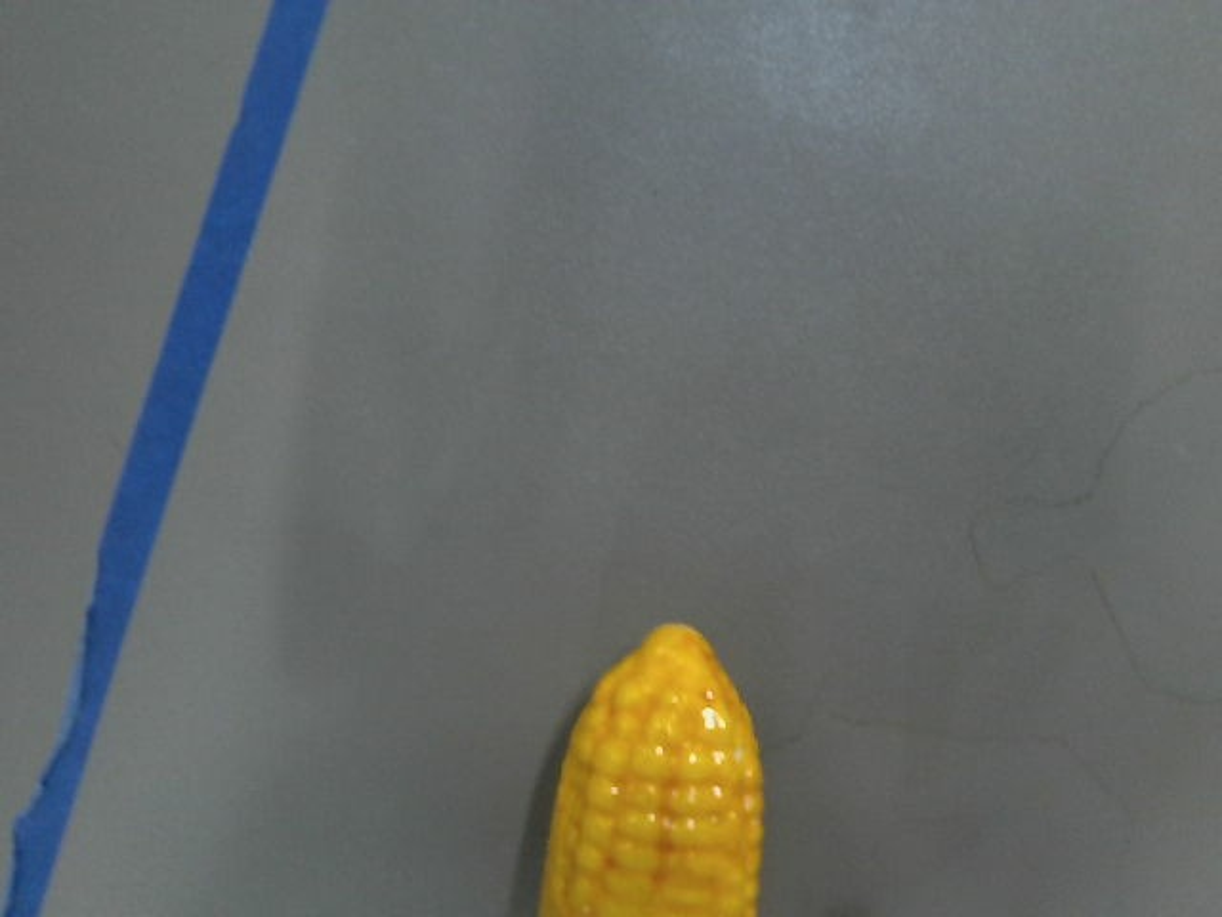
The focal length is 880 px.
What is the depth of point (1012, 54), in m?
0.166
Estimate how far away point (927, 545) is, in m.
0.172
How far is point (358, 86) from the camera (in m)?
0.165
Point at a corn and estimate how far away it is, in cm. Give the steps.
Location: (659, 797)
Edges: (562, 770), (760, 770)
Apparent size = 760 − 562 = 198 px
Real size ≈ 3.4 cm
Distance from the camera = focal length × real size / apparent size = 880 × 3.4 / 198 = 15.1 cm
